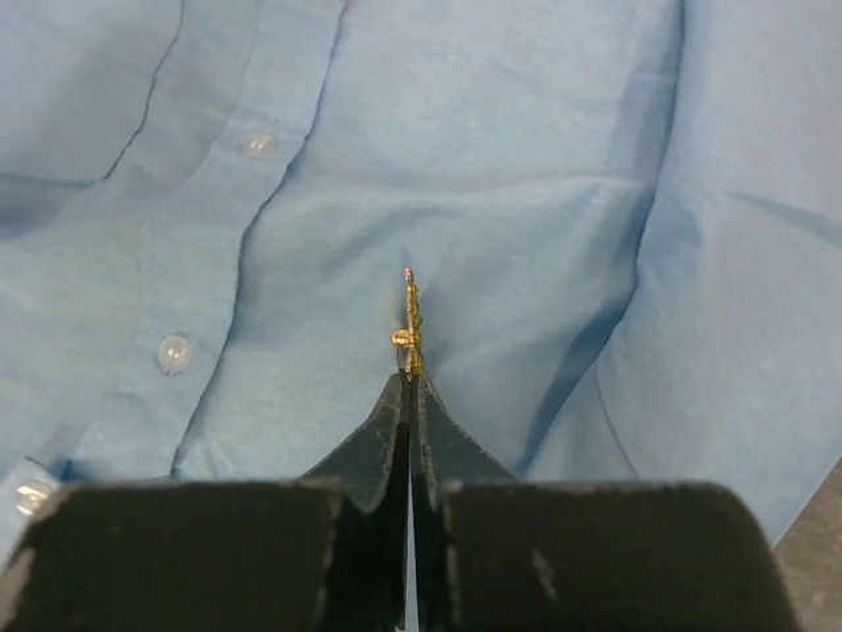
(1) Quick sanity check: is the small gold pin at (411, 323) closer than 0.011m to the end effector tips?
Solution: No.
